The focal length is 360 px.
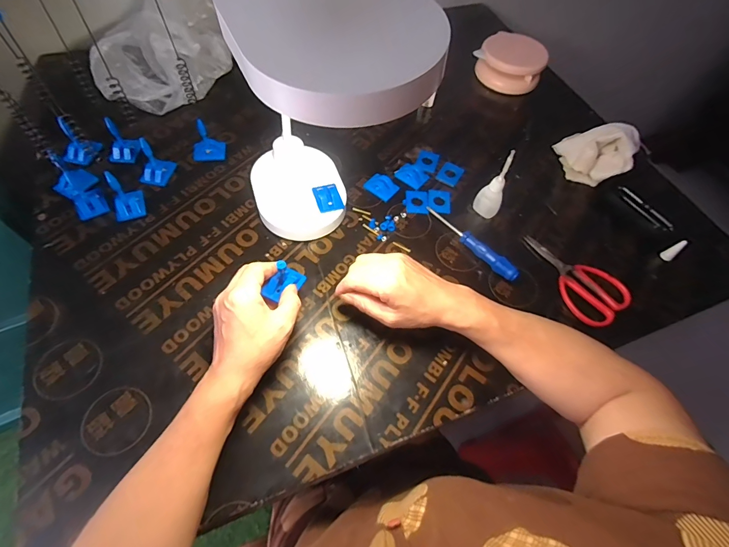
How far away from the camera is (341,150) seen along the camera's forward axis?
570 mm

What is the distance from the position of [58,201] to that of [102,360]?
0.843 feet

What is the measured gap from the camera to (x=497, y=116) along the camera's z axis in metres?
0.66

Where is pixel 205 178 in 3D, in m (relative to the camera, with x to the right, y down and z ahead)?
(-0.229, -0.138, 0.524)

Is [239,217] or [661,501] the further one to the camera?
[239,217]

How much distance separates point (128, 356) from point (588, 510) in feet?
1.45

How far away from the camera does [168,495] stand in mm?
282

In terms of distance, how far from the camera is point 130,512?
0.28m

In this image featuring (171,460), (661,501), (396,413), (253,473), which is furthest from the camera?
(396,413)

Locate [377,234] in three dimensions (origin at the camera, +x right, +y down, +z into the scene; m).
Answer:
(0.018, -0.053, 0.495)

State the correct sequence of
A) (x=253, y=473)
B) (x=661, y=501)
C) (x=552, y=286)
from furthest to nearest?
(x=552, y=286) → (x=253, y=473) → (x=661, y=501)

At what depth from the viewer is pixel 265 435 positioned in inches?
14.22

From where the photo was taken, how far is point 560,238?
20.21 inches

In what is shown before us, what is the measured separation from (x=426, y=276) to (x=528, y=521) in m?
0.22

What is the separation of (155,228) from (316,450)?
346 millimetres

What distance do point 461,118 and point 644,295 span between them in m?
0.39

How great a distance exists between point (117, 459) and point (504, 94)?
78.4 cm

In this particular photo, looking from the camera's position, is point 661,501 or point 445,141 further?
point 445,141

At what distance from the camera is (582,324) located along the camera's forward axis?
1.466 feet

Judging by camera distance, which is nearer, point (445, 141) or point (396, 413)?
point (396, 413)

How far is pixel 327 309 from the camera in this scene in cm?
43.3

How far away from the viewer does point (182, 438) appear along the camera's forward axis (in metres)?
0.30

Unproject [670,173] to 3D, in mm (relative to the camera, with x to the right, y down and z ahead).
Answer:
(1544, -505, 1833)
